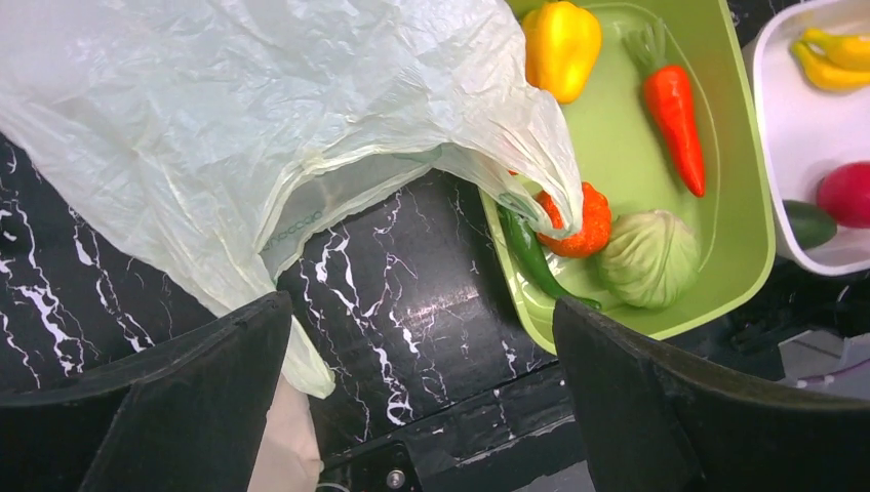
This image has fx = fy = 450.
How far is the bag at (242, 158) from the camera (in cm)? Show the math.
True size ≈ 36.1 cm
Edge pixels: (31, 158), (575, 158)
Apparent size = 575 - 31 = 544 px
Distance = focal length · true size / apparent size = 450 · 36.1 / 544 = 29.9 cm
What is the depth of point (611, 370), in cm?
10.3
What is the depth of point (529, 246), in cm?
45.0
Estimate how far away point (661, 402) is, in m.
0.082
